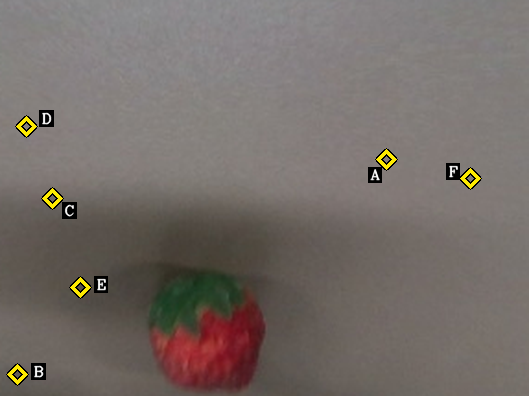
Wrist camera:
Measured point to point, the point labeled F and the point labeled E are 120 mm apart.
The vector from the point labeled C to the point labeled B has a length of 56 mm.
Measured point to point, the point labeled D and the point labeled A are 105 mm apart.
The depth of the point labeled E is 210 mm.
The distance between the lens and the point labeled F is 219 mm.
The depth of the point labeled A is 215 mm.
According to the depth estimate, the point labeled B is 212 mm from the camera.
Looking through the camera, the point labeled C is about 204 mm away.
